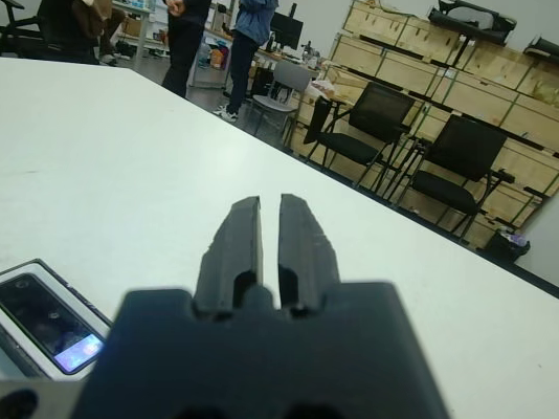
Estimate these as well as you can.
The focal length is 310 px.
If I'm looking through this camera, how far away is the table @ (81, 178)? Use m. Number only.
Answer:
0.365
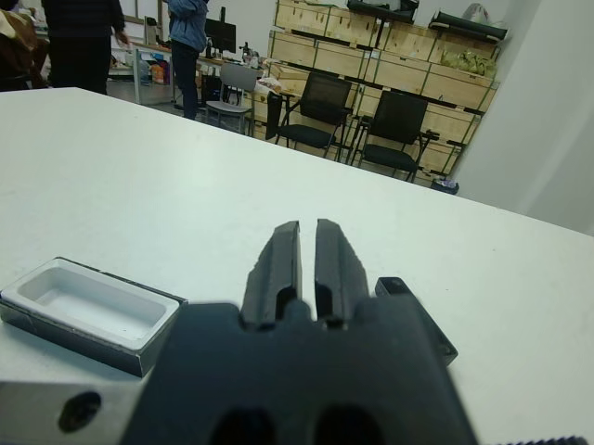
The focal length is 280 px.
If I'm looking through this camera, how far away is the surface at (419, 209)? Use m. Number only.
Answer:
0.496
